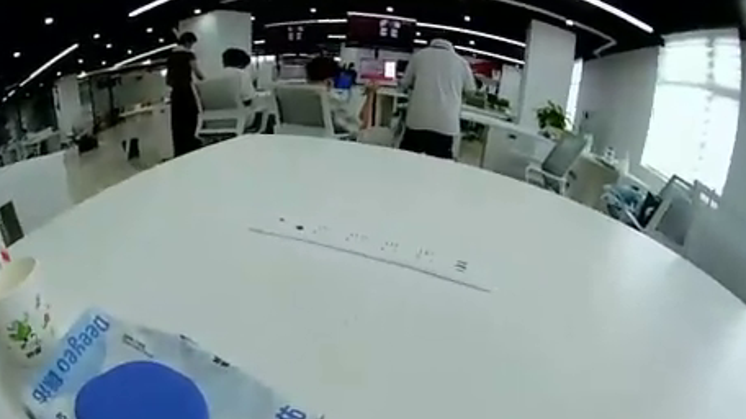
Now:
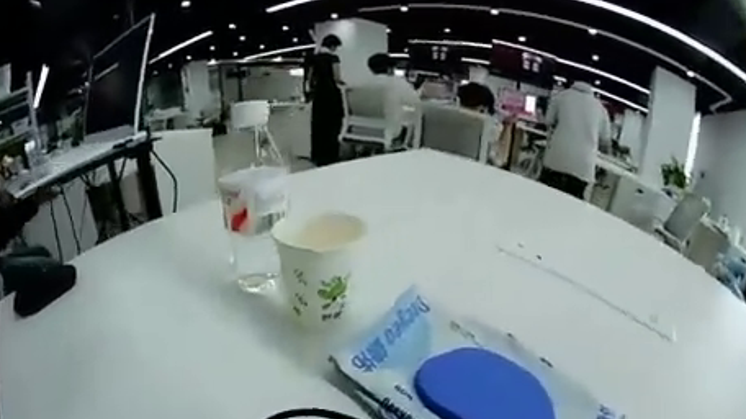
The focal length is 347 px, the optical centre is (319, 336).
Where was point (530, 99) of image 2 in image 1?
[390, 64]
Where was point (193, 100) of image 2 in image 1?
[65, 117]
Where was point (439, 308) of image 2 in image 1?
[117, 323]
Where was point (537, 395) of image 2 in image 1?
[192, 405]
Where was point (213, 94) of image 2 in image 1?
[84, 107]
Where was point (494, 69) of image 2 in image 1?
[352, 41]
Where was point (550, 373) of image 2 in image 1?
[221, 375]
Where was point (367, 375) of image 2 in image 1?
[42, 406]
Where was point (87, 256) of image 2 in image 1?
out of view
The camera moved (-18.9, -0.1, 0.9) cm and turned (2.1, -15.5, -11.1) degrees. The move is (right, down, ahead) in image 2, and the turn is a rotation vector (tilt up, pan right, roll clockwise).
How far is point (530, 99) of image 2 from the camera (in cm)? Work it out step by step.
In image 1: (390, 64)
Lens distortion: too large to triangulate
Estimated depth ≈ 208.6 cm
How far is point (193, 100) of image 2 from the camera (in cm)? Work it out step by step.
In image 1: (65, 117)
Lens distortion: too large to triangulate
Estimated depth ≈ 460.7 cm
